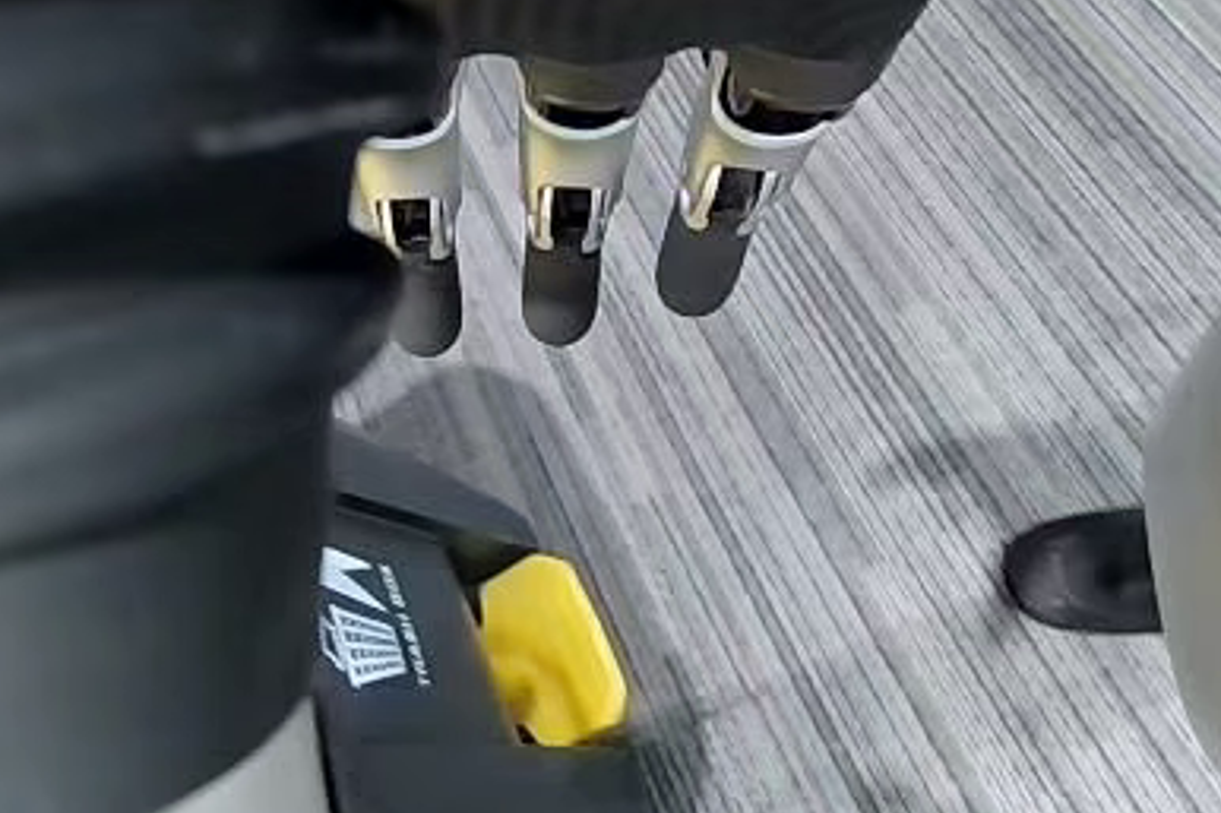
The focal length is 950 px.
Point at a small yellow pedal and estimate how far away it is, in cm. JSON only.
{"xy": [555, 672], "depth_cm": 60.8}
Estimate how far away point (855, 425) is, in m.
0.610
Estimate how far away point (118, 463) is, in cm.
5.0
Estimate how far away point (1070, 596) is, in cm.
53.2
